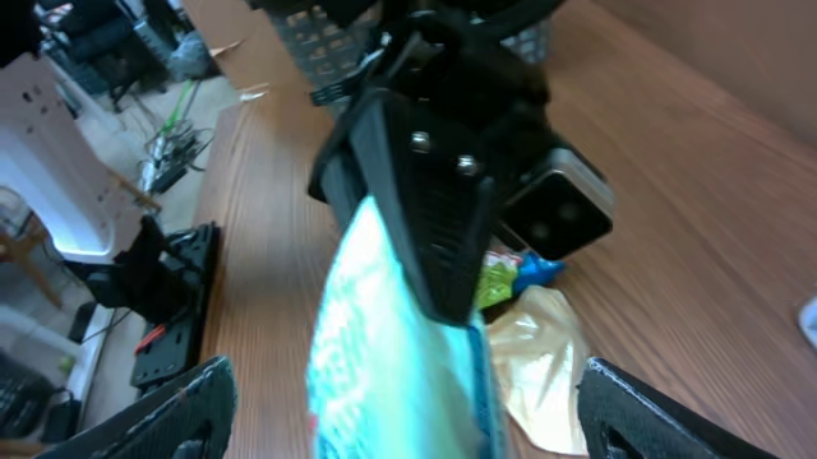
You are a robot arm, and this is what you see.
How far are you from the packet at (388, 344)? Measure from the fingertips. 1.6 centimetres.
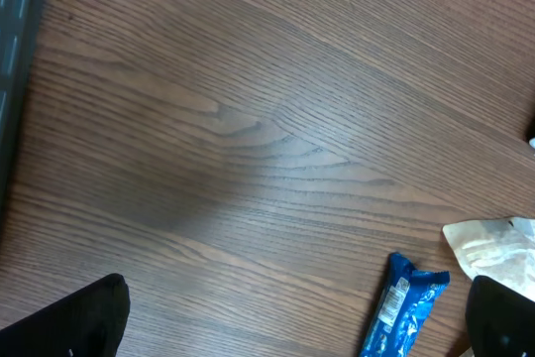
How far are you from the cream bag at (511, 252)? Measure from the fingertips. 37.9 centimetres.
